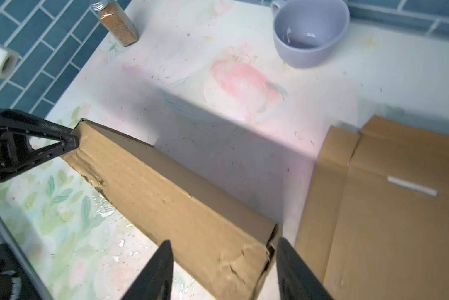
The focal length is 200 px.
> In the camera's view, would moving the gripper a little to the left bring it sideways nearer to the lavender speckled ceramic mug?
No
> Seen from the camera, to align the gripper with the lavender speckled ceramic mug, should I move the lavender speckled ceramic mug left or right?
Left
